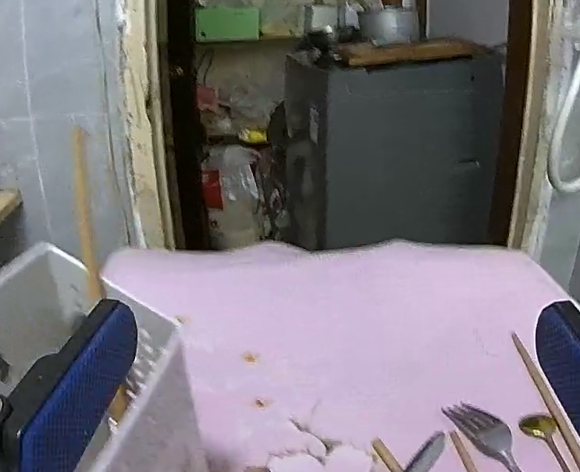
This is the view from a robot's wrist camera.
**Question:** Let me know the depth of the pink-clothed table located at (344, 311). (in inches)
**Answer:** 17.1

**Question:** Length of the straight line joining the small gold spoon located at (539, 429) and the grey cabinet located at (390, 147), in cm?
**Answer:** 92.1

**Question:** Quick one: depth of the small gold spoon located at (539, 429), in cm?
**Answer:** 29.8

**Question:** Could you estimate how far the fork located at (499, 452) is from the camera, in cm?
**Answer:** 28.0

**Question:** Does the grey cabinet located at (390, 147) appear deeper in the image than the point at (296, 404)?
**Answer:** Yes

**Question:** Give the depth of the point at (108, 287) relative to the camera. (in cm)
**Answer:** 22.4

